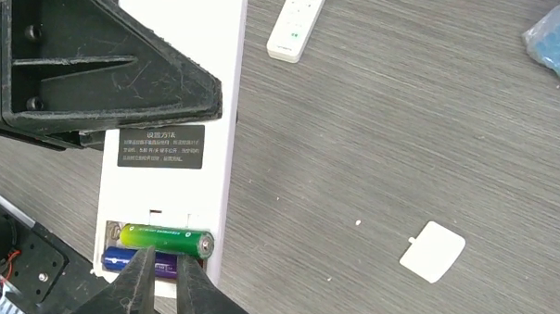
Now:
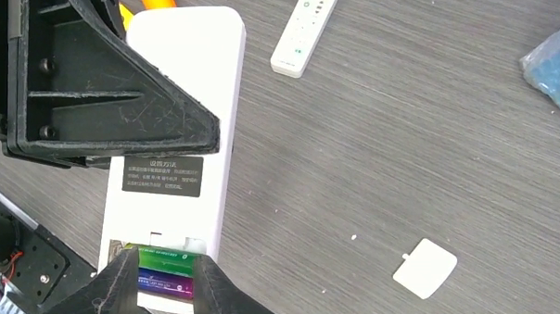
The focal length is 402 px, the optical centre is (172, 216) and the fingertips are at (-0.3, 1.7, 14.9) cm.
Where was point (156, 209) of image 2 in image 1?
[155, 185]
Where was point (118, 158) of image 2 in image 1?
[112, 132]
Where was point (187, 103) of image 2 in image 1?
[185, 64]
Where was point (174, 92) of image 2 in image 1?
[171, 53]
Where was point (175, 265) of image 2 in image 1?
[178, 243]
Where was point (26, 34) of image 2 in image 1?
out of view
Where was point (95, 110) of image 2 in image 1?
[85, 79]
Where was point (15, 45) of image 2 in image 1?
out of view
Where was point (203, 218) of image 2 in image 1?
[206, 190]
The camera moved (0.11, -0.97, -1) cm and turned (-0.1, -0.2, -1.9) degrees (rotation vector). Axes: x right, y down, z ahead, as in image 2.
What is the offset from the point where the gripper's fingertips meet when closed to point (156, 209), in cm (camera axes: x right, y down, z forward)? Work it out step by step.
Same point in image 1: (155, 185)
Lens distortion: small
Without the rotation = (155, 185) rotated by (0.1, 0.2, 1.9) degrees = (157, 184)
Shift in y = 184 - 209 = -25 px
Pixels from centre = 184 - 216 = -32 px
Depth = (focal length * move down - pixels from centre * move ahead) / shift = (402 * (-0.97) - (-32) * (-1)) / (-25) = (-389.94 - 32) / (-25) = -421.94 / (-25) = 16.9 cm
Right of the camera = (x - centre x) * depth / focal length = (156 - 172) * 16.9 / 402 = -0.7 cm
Down from the camera = (y - centre y) * depth / focal length = (209 - 216) * 16.9 / 402 = -0.3 cm
From the fingertips = (right, down, depth) - fingertips = (-0.7, -0.3, 16.9) - (-0.3, 1.7, 14.9) = (-0.4, -2.0, 2.0) cm
Between the fingers? no
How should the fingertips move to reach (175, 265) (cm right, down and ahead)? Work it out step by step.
Same point in image 1: (178, 243)
Lens distortion: small
Without the rotation = (178, 243) rotated by (0.1, 0.2, 1.9) degrees = (179, 243)
Shift in y = 243 - 265 = -22 px
Pixels from centre = 243 - 216 = 27 px
Depth = (focal length * move down - pixels from centre * move ahead) / shift = (402 * (-0.97) - 27 * (-1)) / (-22) = (-389.94 - (-27)) / (-22) = -362.94 / (-22) = 16.5 cm
Right of the camera = (x - centre x) * depth / focal length = (175 - 172) * 16.5 / 402 = 0.1 cm
Down from the camera = (y - centre y) * depth / focal length = (265 - 216) * 16.5 / 402 = 2.0 cm
From the fingertips = (right, down, depth) - fingertips = (0.1, 2.0, 16.5) - (-0.3, 1.7, 14.9) = (0.4, 0.3, 1.6) cm
Between the fingers? maybe
